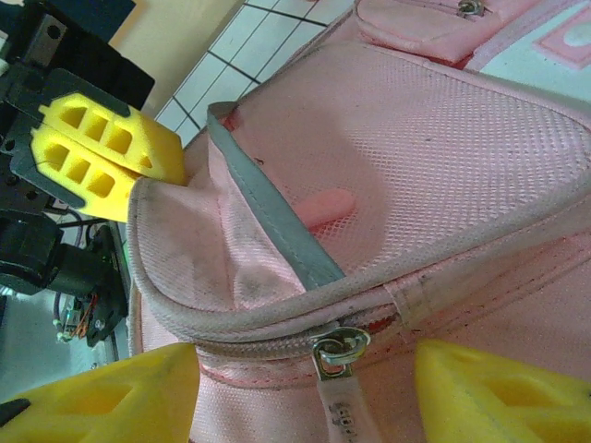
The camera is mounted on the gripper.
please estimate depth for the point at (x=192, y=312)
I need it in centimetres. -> Roughly 9.8 cm
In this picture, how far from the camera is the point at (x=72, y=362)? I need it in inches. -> Roughly 18.7 in
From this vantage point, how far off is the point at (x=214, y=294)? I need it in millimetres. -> Roughly 107 mm
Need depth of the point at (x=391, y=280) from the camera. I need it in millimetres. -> Roughly 88 mm
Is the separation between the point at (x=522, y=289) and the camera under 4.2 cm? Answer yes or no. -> No
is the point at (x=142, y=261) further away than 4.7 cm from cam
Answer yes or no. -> Yes
